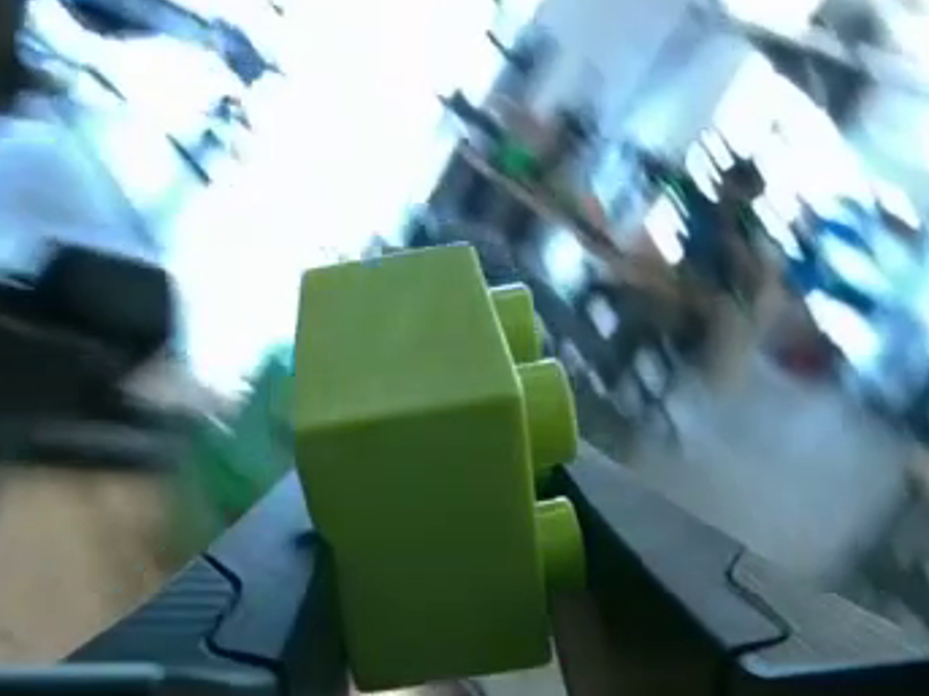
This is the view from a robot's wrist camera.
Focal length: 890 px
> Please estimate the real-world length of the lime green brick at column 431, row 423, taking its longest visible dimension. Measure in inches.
1.9
